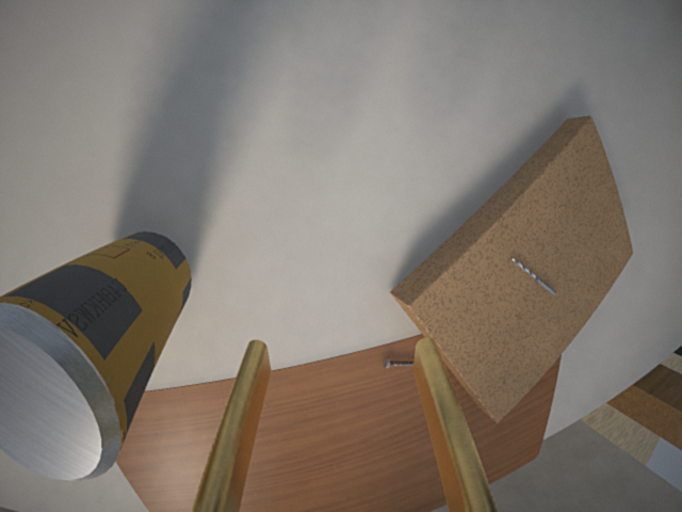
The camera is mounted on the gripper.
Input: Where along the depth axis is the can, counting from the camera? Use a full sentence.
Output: The z-distance from the camera to the can is 5.9 cm.
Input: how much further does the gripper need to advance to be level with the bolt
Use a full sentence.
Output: Along the tool axis, the bolt sits beyond the tool tip by 7.5 cm.
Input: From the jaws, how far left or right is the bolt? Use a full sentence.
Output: In the left-right direction, the bolt is displaced from the claw by 3.2 cm right.
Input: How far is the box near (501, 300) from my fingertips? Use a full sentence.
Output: From the fingertips, the distance to the box comes to 13.5 cm.
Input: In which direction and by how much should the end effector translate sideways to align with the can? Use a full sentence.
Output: The TCP must translate sideways to align with the can, by 5.6 cm left.
